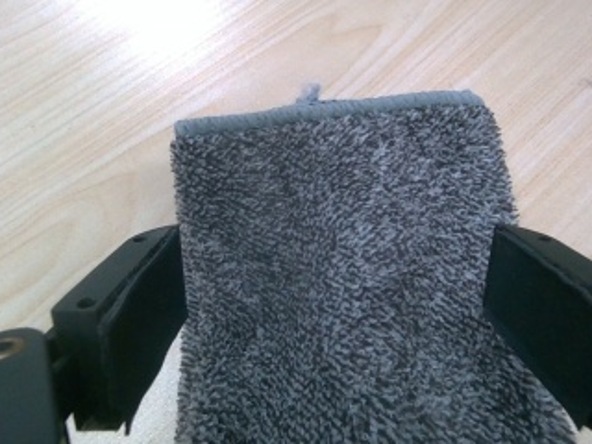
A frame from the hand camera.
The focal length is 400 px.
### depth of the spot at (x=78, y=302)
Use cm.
6.7

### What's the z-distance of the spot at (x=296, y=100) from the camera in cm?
17.7

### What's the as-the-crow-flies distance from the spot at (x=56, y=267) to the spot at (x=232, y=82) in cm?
10.7

